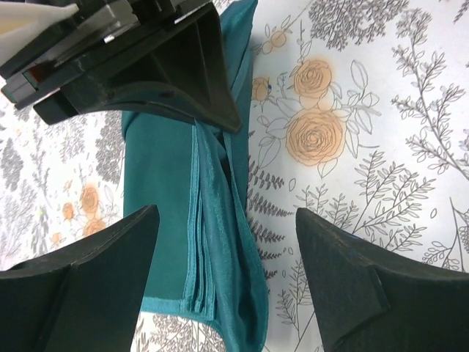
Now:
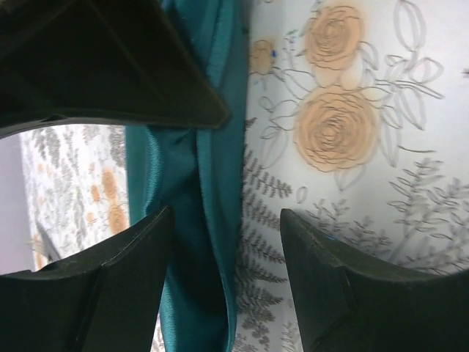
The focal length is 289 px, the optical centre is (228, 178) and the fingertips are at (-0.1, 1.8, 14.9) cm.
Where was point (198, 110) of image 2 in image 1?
[228, 115]
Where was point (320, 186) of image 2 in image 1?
[306, 176]
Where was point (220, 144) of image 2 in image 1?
[235, 146]
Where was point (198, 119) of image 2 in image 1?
[228, 122]
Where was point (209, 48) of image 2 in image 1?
[235, 76]
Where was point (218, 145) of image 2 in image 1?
[235, 147]
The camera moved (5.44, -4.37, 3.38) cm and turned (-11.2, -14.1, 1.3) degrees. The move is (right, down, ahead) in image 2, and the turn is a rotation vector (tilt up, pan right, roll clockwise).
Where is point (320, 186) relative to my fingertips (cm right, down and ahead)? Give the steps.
In image 1: (306, 176)
Lens distortion: small
Without the rotation = (306, 176) rotated by (11.2, 14.1, -1.3) degrees = (392, 112)
Disparity in y = 112 - 186 = -74 px
Pixels from centre = 112 - 178 = -66 px
Depth = (focal length * move down - pixels from centre * move ahead) / disparity = (289 * (-4.37) - (-66) * 3.38) / (-74) = (-1262.93 - (-223.08)) / (-74) = -1039.85 / (-74) = 14.1 cm
Right of the camera = (x - centre x) * depth / focal length = (320 - 228) * 14.1 / 289 = 4.5 cm
Down from the camera = (y - centre y) * depth / focal length = (186 - 178) * 14.1 / 289 = 0.4 cm
Offset = (right, down, depth) - fingertips = (4.5, 0.4, 14.1) - (-0.1, 1.8, 14.9) = (4.6, -1.4, -0.8) cm
Would closing now pinch that exact spot? maybe
